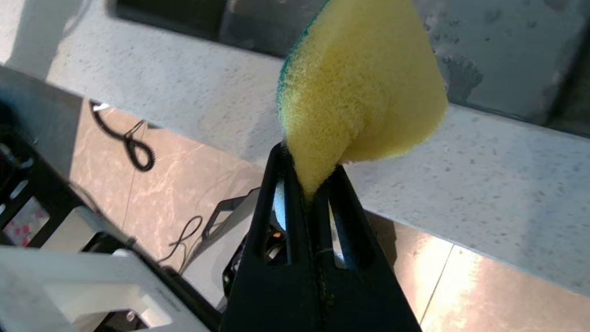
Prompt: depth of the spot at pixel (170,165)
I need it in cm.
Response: 150.5 cm.

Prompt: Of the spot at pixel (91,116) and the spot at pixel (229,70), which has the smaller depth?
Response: The spot at pixel (229,70).

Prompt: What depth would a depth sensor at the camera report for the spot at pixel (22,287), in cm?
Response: 24.3 cm.

